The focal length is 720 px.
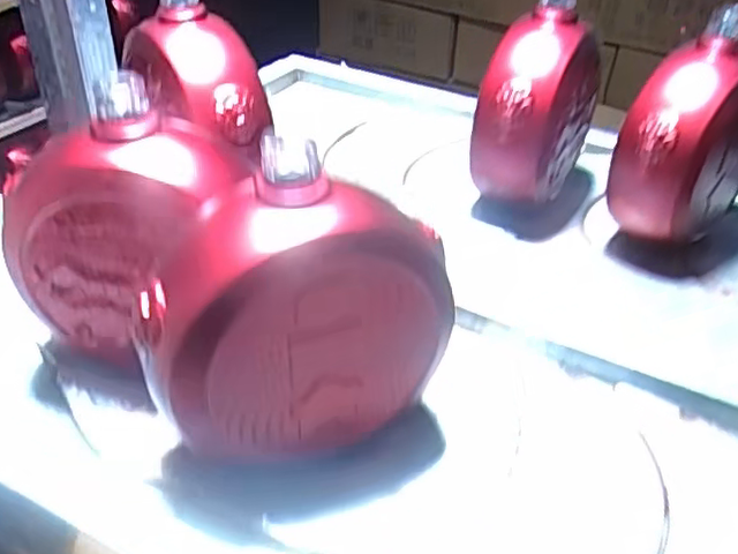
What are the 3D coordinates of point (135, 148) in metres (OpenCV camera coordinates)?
(-0.106, -0.058, 0.334)

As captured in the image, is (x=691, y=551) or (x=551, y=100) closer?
(x=691, y=551)

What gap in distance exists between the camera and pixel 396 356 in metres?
0.323

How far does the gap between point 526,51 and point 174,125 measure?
26.8 centimetres

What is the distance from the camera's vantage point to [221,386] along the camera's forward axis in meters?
0.296

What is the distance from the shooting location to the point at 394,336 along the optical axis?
12.42 inches

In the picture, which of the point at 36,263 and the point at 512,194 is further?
the point at 512,194

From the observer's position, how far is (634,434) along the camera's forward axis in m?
0.372

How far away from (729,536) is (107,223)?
0.324 m

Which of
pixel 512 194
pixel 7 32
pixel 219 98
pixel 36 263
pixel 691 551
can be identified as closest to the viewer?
pixel 691 551

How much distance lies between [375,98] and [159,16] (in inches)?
13.15

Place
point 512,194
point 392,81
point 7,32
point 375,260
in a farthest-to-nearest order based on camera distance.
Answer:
point 7,32
point 392,81
point 512,194
point 375,260

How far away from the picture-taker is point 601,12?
1623 mm

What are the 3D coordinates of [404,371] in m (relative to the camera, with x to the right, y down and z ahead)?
(0.016, 0.044, 0.331)

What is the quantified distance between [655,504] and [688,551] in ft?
0.088

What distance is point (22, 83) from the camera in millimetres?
1187

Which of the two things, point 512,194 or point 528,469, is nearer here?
point 528,469

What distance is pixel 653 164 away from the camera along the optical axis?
45.8cm

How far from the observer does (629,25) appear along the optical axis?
164.2cm

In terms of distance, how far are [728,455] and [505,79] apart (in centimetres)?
27.9

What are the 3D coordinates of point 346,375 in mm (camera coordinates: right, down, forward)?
(-10, 44, 318)

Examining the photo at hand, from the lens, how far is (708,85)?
47.1 centimetres

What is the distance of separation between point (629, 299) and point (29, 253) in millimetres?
364
